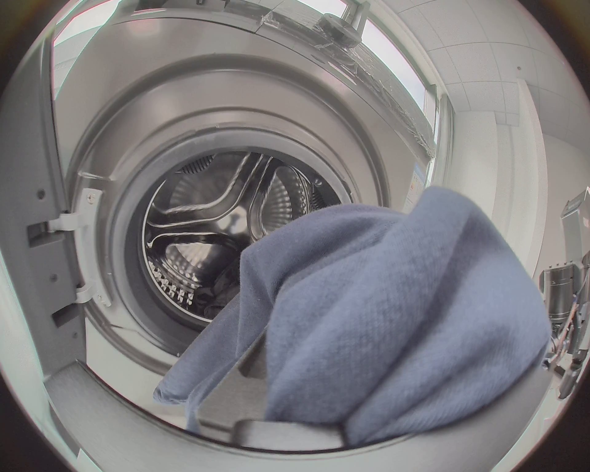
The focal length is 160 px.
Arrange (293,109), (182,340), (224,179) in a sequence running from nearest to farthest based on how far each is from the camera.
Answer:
(293,109) → (182,340) → (224,179)

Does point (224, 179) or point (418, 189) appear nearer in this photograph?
point (418, 189)

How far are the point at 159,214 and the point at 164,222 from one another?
2.3 cm

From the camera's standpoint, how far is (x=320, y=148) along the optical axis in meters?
0.160

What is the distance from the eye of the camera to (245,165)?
1.274 ft

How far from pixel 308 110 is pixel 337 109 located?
36 millimetres

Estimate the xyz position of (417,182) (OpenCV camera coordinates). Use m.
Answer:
(0.235, -0.101, 0.249)

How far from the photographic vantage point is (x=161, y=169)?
0.103m

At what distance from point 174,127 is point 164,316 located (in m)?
0.237

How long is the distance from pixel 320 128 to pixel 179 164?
145 millimetres

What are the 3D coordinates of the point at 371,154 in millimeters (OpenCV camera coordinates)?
(102, -108, 186)

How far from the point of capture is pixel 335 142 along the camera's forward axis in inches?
6.53

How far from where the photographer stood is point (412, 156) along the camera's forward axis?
0.723 ft

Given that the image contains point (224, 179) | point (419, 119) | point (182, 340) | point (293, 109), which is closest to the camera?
point (293, 109)

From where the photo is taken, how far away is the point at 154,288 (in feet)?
0.584

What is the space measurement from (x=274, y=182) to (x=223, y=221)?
0.589 feet

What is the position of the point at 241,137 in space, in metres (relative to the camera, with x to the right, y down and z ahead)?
(-0.046, -0.086, 0.122)

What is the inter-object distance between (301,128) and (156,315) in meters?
0.289

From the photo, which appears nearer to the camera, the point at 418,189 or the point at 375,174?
the point at 375,174

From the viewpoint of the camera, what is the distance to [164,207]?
0.330m

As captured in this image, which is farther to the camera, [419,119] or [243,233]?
[243,233]

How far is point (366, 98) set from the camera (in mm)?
151

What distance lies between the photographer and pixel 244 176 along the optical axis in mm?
393
